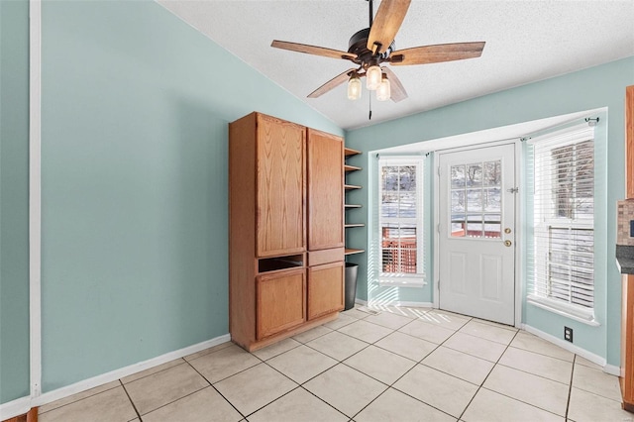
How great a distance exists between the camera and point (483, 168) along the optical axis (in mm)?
3488

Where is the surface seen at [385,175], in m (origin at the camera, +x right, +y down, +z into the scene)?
(1.01, -0.52, 4.12)

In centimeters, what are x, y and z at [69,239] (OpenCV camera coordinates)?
(-179, 20, 203)

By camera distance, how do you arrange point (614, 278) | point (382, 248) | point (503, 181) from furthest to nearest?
point (382, 248) → point (503, 181) → point (614, 278)

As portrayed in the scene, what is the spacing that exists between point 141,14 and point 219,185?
1556 mm

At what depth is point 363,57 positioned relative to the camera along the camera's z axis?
1730mm

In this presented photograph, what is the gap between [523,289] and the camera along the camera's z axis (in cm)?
317

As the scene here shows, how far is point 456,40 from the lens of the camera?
89.4 inches

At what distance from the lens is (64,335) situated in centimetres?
201

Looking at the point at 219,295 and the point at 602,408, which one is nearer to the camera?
the point at 602,408

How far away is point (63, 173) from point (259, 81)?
6.65 feet

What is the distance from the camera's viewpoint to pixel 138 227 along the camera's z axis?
234cm

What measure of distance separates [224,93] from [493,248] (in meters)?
3.55

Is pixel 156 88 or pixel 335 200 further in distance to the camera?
pixel 335 200

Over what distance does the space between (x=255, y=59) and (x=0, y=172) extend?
225 cm

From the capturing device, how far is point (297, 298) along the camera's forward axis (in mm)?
2947

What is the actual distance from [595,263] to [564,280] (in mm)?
421

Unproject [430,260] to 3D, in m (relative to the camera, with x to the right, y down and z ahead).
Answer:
(1.58, 0.68, 3.92)

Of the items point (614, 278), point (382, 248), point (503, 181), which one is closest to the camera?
point (614, 278)

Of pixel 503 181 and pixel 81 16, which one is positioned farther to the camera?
pixel 503 181

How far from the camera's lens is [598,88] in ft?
7.66

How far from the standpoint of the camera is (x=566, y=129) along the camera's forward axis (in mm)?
2660

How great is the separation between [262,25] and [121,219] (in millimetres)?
2019
